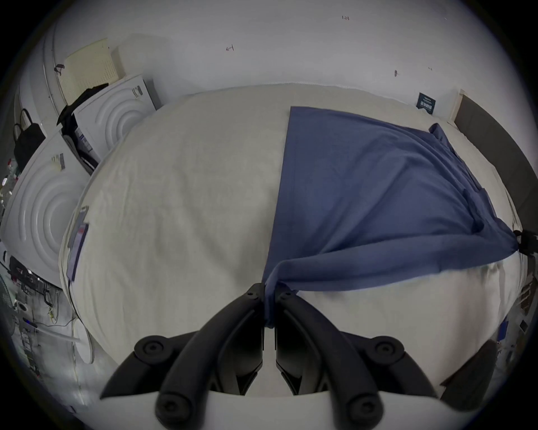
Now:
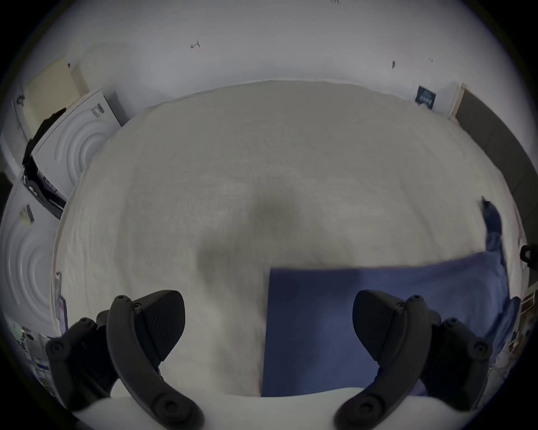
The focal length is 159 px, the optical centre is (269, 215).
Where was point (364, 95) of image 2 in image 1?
[352, 101]
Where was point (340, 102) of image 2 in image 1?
[333, 104]
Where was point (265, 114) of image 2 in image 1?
[288, 108]
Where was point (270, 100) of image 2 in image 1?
[290, 103]
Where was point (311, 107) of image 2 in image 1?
[314, 106]
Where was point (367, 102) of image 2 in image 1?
[352, 105]
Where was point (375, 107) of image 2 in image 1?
[357, 107]
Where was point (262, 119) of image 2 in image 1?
[287, 110]
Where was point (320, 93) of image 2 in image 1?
[321, 100]
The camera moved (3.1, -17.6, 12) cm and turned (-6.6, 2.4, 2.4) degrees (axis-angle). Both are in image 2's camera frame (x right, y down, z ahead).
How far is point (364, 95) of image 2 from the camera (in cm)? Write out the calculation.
Match in image 1: (352, 101)
Lens distortion: too large to triangulate
Depth by eye: about 26.6 cm
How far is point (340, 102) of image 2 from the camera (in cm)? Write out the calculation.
Match in image 1: (333, 104)
Lens distortion: too large to triangulate
Depth by eye: about 23.6 cm
